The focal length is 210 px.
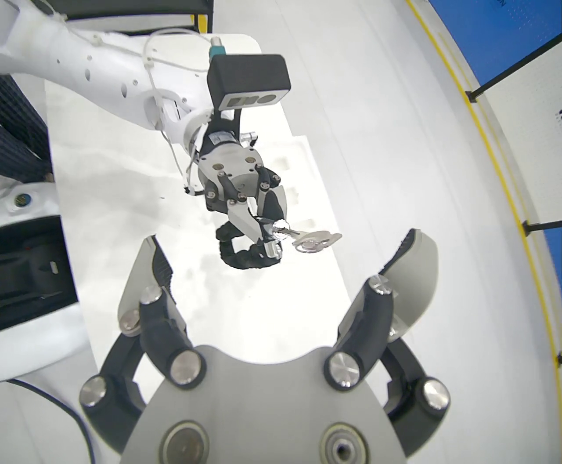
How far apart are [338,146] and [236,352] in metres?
1.336

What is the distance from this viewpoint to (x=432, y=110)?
173.9 centimetres

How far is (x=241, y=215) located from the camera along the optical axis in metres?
0.214

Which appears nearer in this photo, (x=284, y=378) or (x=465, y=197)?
(x=284, y=378)

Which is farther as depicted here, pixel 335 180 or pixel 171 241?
pixel 335 180

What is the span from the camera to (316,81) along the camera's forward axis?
1.443m

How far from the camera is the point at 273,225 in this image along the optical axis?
0.210m

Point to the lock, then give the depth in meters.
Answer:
(273,249), 0.213 meters

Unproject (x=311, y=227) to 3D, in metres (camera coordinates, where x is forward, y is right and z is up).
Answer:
(0.554, 0.098, -0.010)

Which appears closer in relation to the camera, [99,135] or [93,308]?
[93,308]

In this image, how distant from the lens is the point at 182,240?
0.492 m

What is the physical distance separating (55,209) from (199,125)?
2.296 ft

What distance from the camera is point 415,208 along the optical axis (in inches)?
58.68

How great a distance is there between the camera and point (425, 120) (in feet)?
5.531

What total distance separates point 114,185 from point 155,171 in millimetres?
92

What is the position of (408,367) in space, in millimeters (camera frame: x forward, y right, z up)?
(73, 50, -53)

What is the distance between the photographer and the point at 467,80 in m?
1.905

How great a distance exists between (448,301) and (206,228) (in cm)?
176.8
